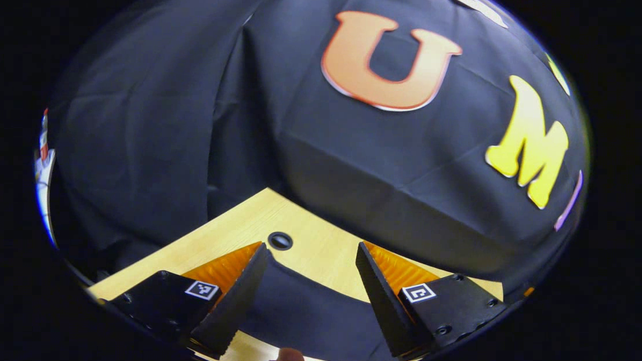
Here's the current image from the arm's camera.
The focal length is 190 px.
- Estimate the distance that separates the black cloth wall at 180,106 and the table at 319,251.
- 19.7 in
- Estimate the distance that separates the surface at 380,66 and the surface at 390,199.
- 10.6 in
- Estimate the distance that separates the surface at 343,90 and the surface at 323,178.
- 7.5 in
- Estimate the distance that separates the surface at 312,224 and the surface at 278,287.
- 5.9 in
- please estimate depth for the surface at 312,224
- 12.6 in
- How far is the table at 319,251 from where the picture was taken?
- 10.5 in
